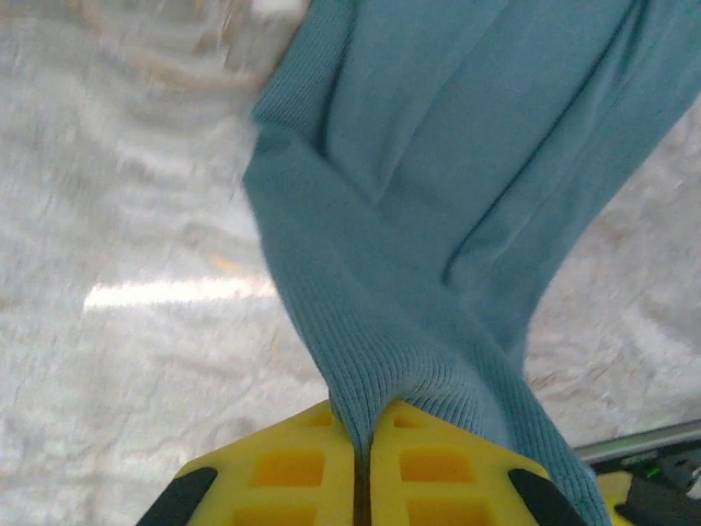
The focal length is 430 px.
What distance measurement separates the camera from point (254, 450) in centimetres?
6.8

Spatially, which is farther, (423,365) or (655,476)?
(655,476)

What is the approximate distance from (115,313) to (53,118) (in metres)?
0.084

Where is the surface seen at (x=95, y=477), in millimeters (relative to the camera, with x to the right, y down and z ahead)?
(-136, 112, 223)

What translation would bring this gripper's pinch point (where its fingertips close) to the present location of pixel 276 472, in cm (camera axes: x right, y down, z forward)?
(-1.4, -0.1, -2.3)

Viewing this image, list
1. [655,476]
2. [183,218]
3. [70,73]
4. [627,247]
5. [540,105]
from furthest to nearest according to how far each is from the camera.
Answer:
[655,476] → [627,247] → [540,105] → [183,218] → [70,73]

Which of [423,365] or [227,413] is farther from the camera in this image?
[227,413]

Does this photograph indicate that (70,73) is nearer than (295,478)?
No

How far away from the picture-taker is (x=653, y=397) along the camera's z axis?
365 millimetres

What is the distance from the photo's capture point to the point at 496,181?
232 mm

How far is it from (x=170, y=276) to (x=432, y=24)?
0.523ft

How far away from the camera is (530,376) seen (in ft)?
0.983

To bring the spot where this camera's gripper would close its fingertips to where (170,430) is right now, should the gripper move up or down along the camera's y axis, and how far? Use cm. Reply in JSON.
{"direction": "down", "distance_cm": 5.3}

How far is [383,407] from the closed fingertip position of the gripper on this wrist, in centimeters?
1.6

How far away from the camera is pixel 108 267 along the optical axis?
18.2 cm

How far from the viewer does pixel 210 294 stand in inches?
7.93

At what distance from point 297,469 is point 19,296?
6.59 inches

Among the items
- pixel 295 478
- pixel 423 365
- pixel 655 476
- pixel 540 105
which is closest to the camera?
pixel 295 478

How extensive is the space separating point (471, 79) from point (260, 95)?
101 mm

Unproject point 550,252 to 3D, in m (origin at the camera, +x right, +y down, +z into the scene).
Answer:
(0.117, -0.007, 0.257)

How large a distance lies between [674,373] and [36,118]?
460 millimetres

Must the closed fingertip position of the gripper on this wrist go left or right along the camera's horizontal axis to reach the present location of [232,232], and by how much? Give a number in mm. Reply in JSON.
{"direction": "left", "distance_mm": 57}

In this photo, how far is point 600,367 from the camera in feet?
1.058

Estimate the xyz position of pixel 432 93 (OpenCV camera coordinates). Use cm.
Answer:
(3.5, -7.9, 19.8)

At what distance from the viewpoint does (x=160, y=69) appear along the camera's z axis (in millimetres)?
159

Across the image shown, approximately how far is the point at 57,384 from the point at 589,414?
0.365 meters

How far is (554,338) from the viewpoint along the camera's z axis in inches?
11.47
